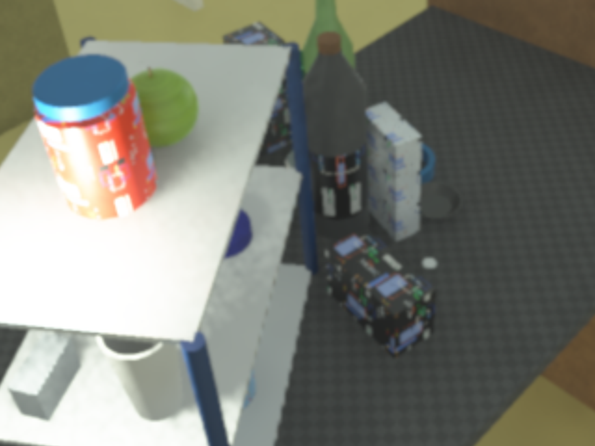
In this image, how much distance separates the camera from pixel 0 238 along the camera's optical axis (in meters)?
0.699

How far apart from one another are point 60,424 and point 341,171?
0.492 metres

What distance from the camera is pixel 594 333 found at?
182.8cm

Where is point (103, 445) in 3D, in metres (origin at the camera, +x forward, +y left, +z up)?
(0.755, 0.176, -0.200)

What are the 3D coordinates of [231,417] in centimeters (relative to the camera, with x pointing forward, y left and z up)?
(76.6, 6.1, -17.7)

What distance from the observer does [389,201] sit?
1131 mm

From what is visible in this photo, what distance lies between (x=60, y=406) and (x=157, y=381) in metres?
0.128

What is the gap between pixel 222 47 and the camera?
2.935 ft

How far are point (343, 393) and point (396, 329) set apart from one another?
9.9 cm

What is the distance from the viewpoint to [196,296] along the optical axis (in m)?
0.636

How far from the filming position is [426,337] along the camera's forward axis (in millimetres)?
1042

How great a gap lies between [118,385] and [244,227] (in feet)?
0.729

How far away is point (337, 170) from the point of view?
108.4cm

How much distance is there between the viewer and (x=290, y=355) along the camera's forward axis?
3.379 ft

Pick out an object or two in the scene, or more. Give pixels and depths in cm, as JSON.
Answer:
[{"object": "block", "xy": [45, 376], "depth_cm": 75.9}, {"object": "bottle", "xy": [337, 142], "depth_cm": 105.1}, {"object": "box", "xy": [393, 171], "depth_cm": 108.2}]
